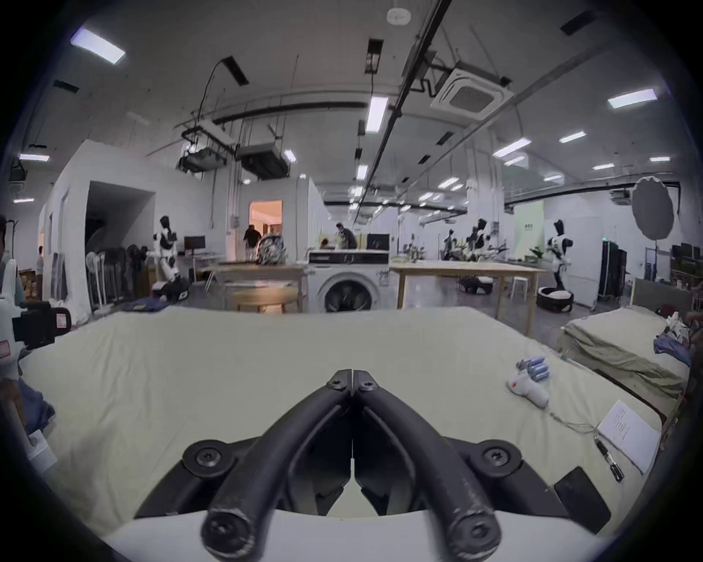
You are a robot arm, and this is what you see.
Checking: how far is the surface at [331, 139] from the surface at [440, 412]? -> about 8.96 metres
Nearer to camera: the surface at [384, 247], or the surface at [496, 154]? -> the surface at [496, 154]
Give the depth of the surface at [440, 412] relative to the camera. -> about 0.34 metres
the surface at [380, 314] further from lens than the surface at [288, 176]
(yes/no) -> no
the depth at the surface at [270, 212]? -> about 6.42 metres
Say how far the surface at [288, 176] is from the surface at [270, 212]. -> about 1.33 metres
